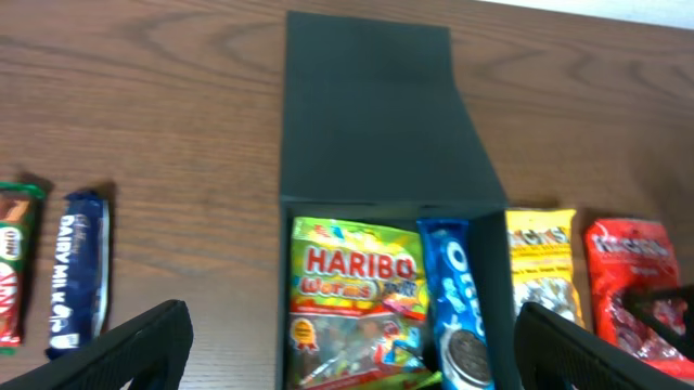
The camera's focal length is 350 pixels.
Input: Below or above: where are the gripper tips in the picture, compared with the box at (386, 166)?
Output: below
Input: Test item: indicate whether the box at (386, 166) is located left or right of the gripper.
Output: right
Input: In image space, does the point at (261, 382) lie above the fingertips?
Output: no
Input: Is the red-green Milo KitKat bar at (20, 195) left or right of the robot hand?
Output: left
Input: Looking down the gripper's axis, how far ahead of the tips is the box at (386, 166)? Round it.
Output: 9 in
